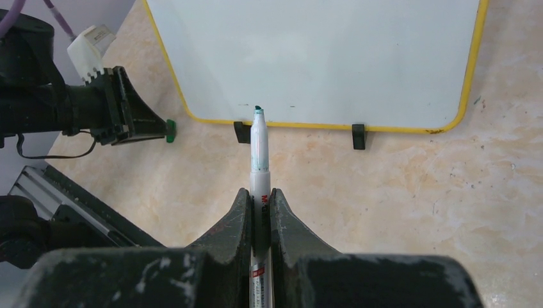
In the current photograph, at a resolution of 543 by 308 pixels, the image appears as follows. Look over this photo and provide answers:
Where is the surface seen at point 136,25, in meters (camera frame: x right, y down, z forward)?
(-0.316, -0.305, 0.642)

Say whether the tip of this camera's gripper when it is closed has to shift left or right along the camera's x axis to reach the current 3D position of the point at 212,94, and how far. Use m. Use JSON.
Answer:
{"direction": "left", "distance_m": 0.075}

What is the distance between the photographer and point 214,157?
0.419 m

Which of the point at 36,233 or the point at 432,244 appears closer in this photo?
the point at 432,244

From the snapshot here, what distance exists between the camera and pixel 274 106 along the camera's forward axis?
344 millimetres

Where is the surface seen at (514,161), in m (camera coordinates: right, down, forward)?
(0.237, 0.005, 0.267)

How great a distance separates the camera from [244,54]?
0.319 meters

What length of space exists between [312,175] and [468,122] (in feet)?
0.586

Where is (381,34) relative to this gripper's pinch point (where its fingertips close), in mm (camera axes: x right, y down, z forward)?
(103, -129, 97)

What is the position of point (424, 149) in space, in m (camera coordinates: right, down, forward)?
(0.169, -0.007, 0.303)

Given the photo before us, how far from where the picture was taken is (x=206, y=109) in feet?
1.295

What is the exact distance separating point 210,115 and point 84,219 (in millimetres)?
313

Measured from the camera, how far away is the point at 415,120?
28.1 centimetres

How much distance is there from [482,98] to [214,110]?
0.323 metres

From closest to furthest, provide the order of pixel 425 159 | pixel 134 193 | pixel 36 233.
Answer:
pixel 425 159, pixel 36 233, pixel 134 193

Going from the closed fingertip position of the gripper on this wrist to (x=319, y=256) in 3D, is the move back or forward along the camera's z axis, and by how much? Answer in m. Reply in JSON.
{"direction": "back", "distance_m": 0.114}

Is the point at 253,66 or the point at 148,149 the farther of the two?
the point at 148,149

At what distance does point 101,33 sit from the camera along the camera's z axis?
37.8 centimetres

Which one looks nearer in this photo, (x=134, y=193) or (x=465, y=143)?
(x=465, y=143)

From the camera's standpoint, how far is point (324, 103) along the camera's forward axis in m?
0.312

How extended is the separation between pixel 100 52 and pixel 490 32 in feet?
1.595

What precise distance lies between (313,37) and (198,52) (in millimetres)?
150

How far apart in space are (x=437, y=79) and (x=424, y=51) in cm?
2.9

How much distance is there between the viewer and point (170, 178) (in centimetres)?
44.3

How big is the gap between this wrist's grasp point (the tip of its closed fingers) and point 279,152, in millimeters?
229

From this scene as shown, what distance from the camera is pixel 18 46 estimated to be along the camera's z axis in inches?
10.93

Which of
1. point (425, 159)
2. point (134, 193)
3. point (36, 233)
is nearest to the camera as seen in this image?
point (425, 159)
